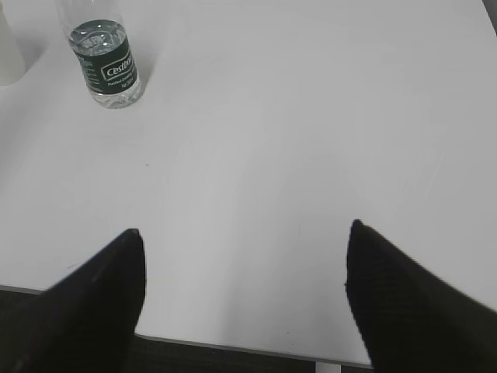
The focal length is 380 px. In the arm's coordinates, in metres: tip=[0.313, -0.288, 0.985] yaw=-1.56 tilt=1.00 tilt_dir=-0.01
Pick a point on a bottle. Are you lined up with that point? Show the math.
Bottle: pixel (104, 62)
Spot straight below the gripper: (236, 352)
Error right in the image ≈ -0.134 m
Error up in the image ≈ 0.263 m
Image right, in the arm's axes = (cos(yaw), sin(yaw)) = (cos(-1.56), sin(-1.56)) = (0.011, -1.000)
Image up, in the arm's axes = (-sin(yaw), cos(yaw)) = (1.000, 0.011)
Move = error right × image right + error up × image up = -0.134 × (0.011, -1.000) + 0.263 × (1.000, 0.011) = (0.262, 0.137) m
New position = tip + move = (0.313, -0.288) + (0.262, 0.137) = (0.575, -0.151) m
Distance to move = √(0.262² + 0.137²) = 0.296 m
Lined up (within 0.02 m)? 0.296 ≥ 0.02, so no
